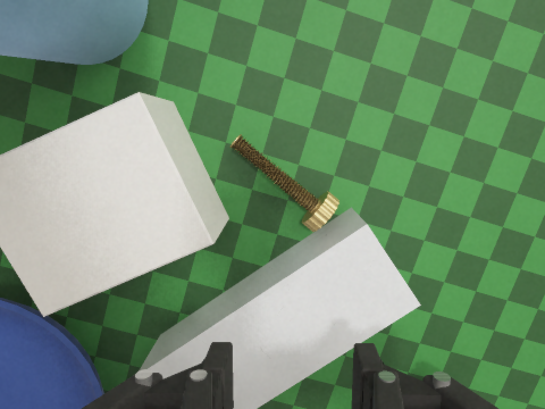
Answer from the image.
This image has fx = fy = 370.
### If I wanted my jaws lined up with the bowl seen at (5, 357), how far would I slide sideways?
left 14.5 centimeters

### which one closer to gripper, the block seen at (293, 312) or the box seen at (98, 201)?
the block

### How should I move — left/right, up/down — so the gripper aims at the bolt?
right 0.0 centimeters, then up 5.7 centimeters

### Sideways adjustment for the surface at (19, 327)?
left 13.5 centimeters

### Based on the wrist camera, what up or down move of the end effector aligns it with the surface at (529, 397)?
down 6.2 centimeters

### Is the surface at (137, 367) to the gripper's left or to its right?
left

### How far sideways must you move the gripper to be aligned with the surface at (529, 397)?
right 13.1 centimeters

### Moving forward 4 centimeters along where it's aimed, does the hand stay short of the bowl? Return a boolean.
true

